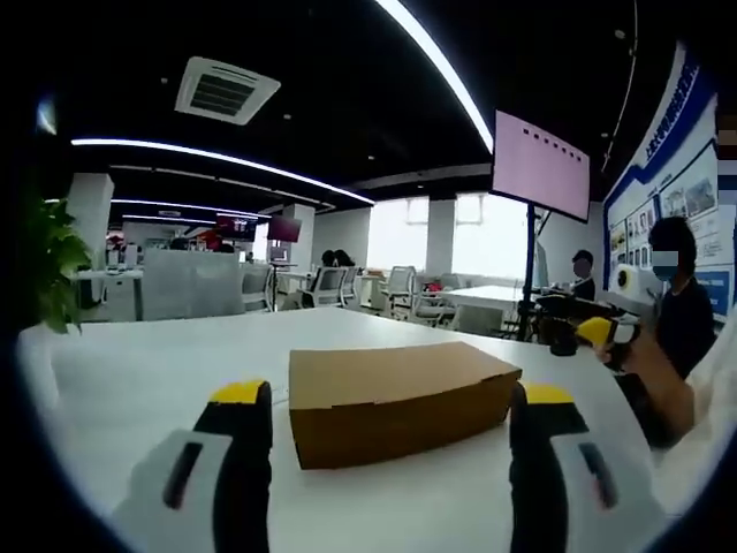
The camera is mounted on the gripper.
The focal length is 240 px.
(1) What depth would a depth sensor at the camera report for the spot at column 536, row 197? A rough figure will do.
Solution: 79 cm.
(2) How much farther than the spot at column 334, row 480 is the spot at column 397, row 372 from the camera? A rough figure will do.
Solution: 10 cm.
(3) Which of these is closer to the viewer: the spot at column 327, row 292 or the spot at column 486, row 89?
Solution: The spot at column 486, row 89.
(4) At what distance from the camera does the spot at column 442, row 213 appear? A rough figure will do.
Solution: 517 cm.
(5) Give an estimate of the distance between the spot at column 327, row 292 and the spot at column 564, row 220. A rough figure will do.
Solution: 439 cm.
